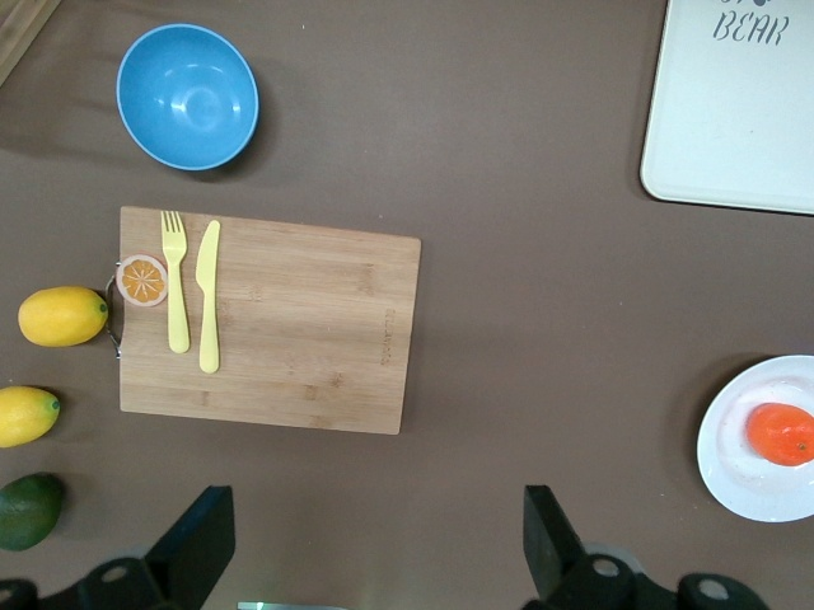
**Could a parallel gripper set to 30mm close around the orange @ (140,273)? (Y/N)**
N.

